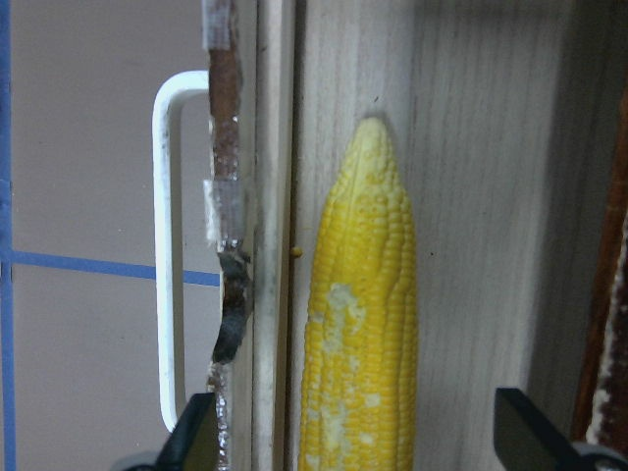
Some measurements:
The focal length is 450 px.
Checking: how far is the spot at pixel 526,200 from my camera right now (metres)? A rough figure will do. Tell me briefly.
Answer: Its depth is about 0.21 m.
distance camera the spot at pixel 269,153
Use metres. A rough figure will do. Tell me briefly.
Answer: Roughly 0.18 m from the viewpoint.
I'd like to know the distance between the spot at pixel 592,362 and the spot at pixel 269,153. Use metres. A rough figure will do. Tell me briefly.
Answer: approx 0.13 m
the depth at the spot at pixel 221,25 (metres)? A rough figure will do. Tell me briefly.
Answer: The spot at pixel 221,25 sits about 0.14 m away.
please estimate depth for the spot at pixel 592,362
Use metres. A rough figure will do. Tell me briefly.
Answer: 0.14 m, roughly.
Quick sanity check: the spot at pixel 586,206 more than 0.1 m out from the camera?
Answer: yep
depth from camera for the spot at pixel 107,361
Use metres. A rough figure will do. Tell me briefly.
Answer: The camera is 0.37 m from the spot at pixel 107,361.
